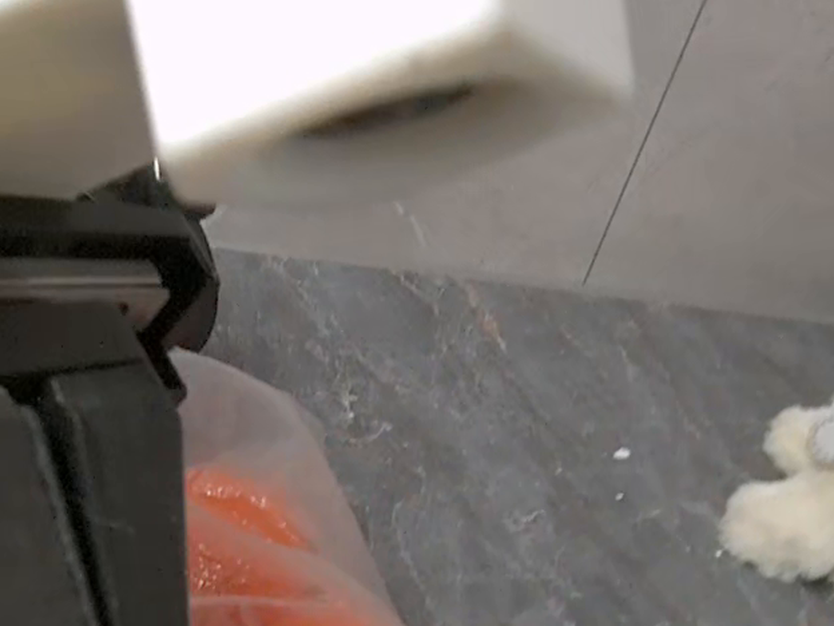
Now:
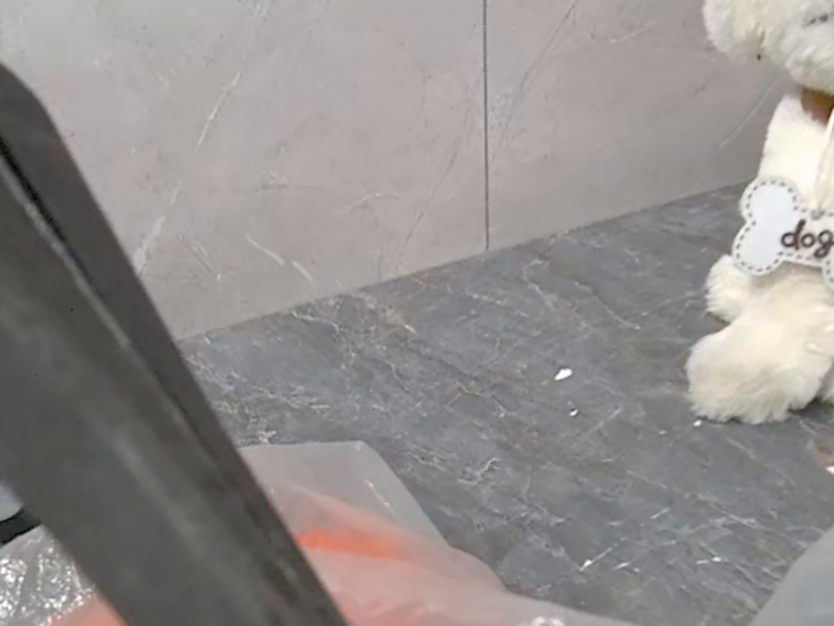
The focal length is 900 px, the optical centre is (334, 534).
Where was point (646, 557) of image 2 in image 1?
out of view
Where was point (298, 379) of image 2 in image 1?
[390, 351]
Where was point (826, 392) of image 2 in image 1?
[833, 576]
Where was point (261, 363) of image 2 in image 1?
[360, 318]
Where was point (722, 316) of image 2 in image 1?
[774, 462]
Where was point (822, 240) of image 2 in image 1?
out of view
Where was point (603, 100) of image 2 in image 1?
[744, 189]
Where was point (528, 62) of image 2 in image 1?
[695, 126]
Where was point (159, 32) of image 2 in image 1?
out of view
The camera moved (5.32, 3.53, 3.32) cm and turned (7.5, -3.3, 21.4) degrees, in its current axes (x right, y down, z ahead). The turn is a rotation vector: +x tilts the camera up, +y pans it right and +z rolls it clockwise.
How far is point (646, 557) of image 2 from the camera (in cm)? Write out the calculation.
In image 1: out of view, so can't triangulate
Depth by eye ≈ 33.6 cm
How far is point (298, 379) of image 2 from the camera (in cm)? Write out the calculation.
In image 1: (390, 351)
Lens distortion: small, but non-square pixels can throw off triangulation
Depth by eye ≈ 47.2 cm
